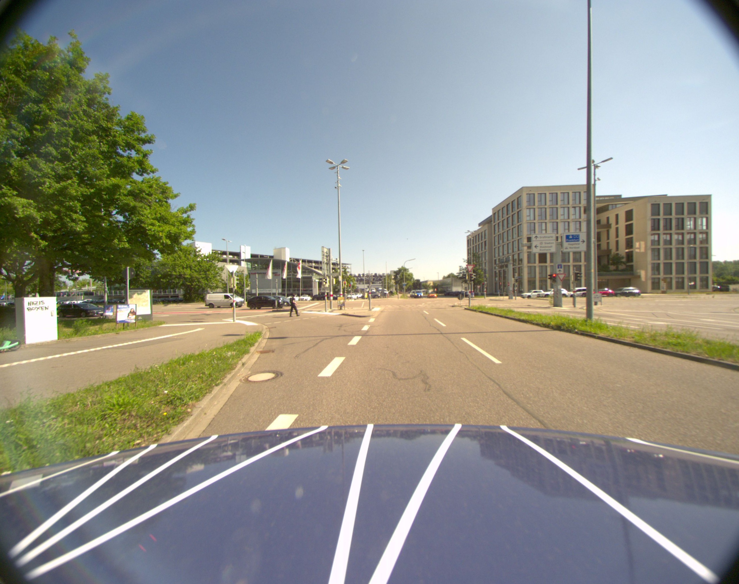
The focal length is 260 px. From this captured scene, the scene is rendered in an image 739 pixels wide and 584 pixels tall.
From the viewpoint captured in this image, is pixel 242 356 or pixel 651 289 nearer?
pixel 242 356

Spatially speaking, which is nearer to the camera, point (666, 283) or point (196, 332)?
point (196, 332)

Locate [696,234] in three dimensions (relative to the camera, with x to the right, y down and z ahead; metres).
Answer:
(77.47, -14.36, 61.71)

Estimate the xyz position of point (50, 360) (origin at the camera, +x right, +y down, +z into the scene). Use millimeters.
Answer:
(-8379, 1702, 6795)

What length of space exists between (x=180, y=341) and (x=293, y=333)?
4.08 m

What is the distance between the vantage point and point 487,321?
44.4ft

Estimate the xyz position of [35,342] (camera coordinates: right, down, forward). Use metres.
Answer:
(-10.47, 1.47, 8.10)

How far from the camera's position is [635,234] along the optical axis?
6508 cm

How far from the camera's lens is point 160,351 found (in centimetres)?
780

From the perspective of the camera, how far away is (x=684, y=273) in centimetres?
6195

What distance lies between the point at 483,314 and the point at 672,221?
266ft

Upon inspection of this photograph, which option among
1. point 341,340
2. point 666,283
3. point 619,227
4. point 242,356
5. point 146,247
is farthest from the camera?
point 619,227

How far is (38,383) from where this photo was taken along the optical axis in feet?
16.5

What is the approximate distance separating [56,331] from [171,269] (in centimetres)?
4976

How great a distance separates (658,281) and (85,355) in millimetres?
94987

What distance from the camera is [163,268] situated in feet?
163

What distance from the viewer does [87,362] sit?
6.47 meters

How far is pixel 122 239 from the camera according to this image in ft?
45.5

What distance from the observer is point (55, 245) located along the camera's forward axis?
1525 cm

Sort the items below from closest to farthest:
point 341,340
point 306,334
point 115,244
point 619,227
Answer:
point 341,340 < point 306,334 < point 115,244 < point 619,227

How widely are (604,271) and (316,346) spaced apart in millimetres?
84273

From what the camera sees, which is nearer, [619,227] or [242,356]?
[242,356]

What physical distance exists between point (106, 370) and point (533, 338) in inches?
458
